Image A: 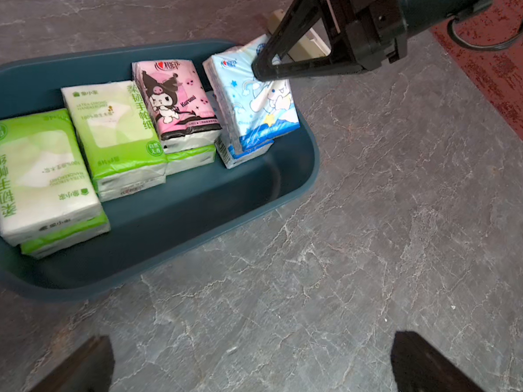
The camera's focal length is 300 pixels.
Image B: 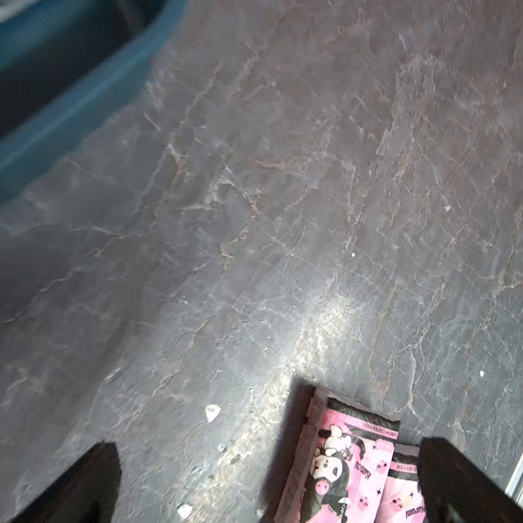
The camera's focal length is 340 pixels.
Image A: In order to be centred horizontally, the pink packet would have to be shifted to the right.
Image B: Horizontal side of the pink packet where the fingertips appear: left
